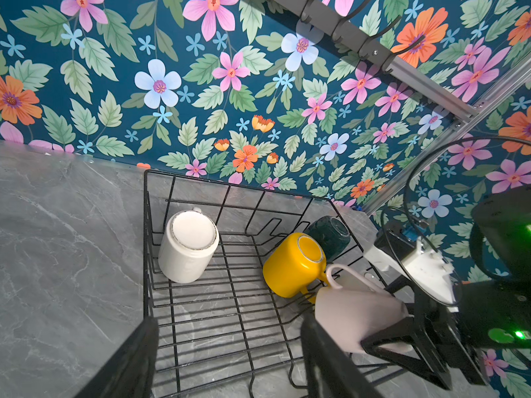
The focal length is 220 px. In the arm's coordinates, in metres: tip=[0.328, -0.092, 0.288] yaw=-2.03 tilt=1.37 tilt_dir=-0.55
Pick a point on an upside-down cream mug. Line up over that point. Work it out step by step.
Upside-down cream mug: pixel (189, 248)
Where the gripper would land: below the image
Gap right in the image ~ 0.002 m
Gap up in the image ~ 0.161 m
Image right, in the arm's axes = (cos(yaw), sin(yaw)) = (cos(-2.03), sin(-2.03)) = (-0.443, -0.896)
Image up, in the arm's axes = (-sin(yaw), cos(yaw)) = (0.896, -0.443)
Move = gap right * image right + gap up * image up = 0.002 * (-0.443, -0.896) + 0.161 * (0.896, -0.443) = (0.143, -0.073) m
New position = tip + move = (0.328, -0.092) + (0.143, -0.073) = (0.471, -0.165) m
Distance to move = sqrt(0.143**2 + (-0.073)**2) = 0.161 m
Lined up already (within 0.02 m)? 0.161 >= 0.02, so no
